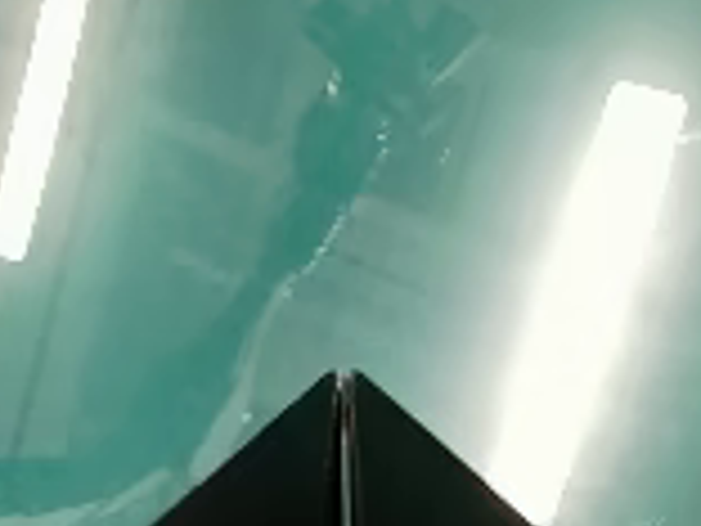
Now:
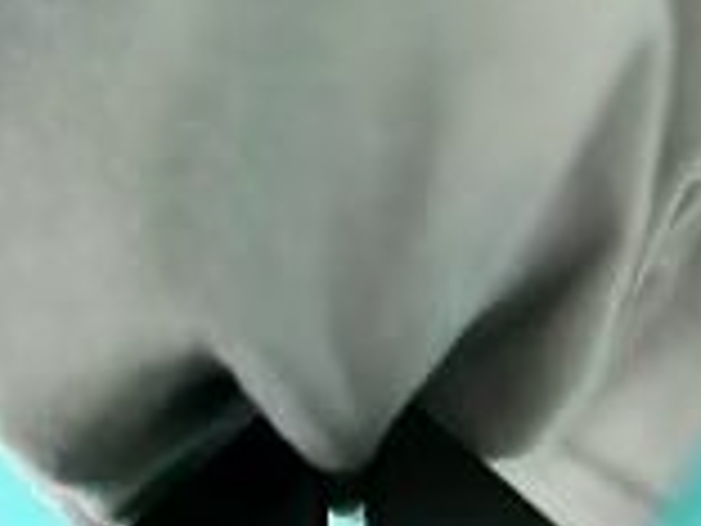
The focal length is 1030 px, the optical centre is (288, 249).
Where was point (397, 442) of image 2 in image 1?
on the gripper
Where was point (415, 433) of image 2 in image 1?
on the gripper
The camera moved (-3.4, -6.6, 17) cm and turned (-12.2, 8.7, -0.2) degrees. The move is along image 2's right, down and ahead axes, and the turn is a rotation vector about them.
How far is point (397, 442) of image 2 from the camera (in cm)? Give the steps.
Match in image 1: it moves with the camera, so can't triangulate
Estimated depth ≈ 13.5 cm
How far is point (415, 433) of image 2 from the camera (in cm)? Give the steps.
Match in image 1: it moves with the camera, so can't triangulate
Estimated depth ≈ 13.8 cm
